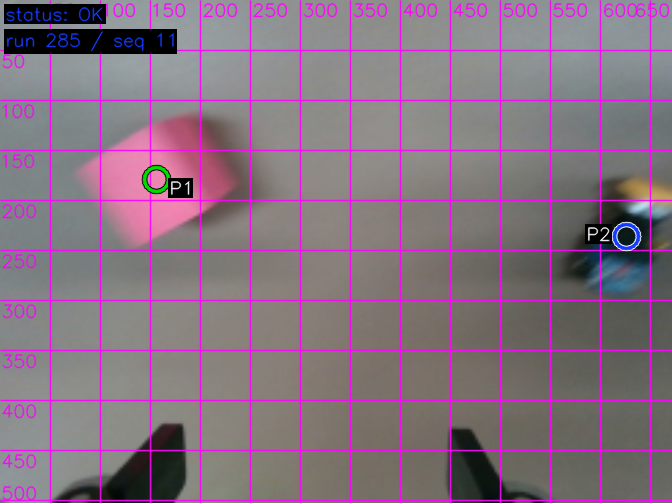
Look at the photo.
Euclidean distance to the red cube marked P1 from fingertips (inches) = 8
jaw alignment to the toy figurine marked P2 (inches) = right: 8; up: 3
